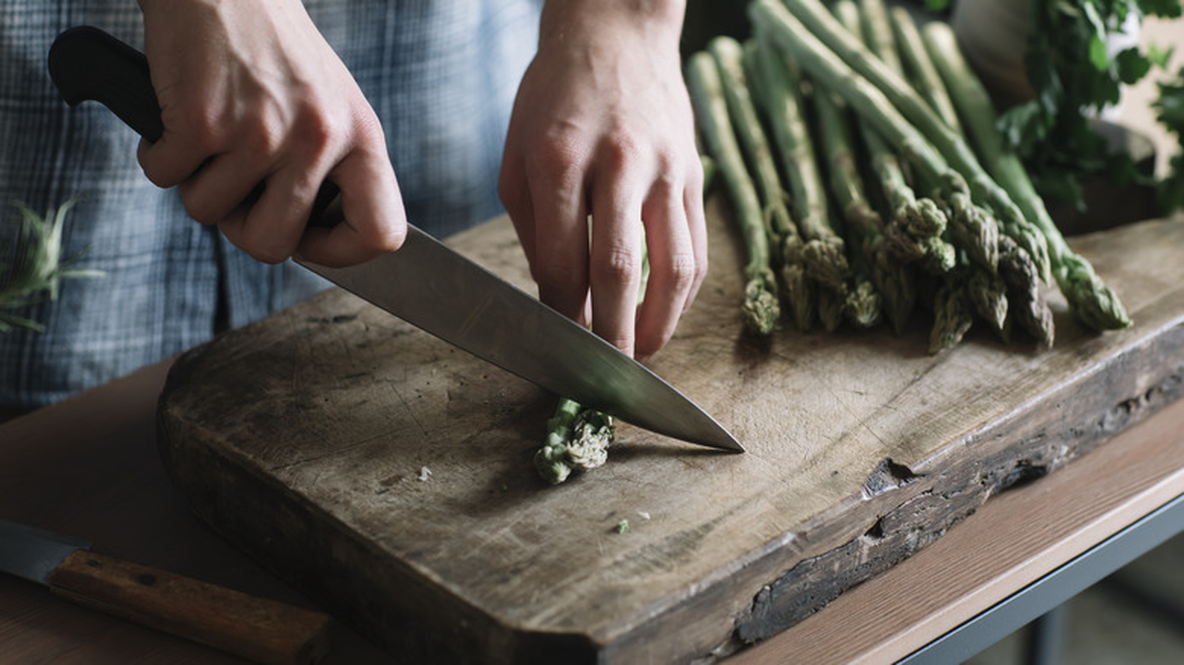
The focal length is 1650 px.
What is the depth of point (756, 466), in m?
0.622
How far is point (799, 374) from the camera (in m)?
0.679
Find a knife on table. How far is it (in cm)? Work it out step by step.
Location: (425, 275)
Opposite edges: (55, 50), (741, 451)
Span in the image = √((741 - 55)² + (451 - 50)²) = 795 px
Physical span ≈ 30.3 cm
Distance = focal length · physical span / span in the image = 1650 · 30.3 / 795 = 62.9 cm
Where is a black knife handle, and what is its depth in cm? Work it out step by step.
Location: (131, 93)
Opposite edges: (55, 44), (334, 220)
Span in the image = √((334 - 55)² + (220 - 44)²) = 330 px
Physical span ≈ 12.0 cm
Distance = focal length · physical span / span in the image = 1650 · 12.0 / 330 = 60.0 cm
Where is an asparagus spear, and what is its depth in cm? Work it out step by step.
Location: (1020, 187)
Opposite edges: (926, 26), (1108, 327)
Span in the image = √((1108 - 926)² + (327 - 26)²) = 352 px
Physical span ≈ 17.0 cm
Distance = focal length · physical span / span in the image = 1650 · 17.0 / 352 = 79.7 cm
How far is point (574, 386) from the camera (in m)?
0.641
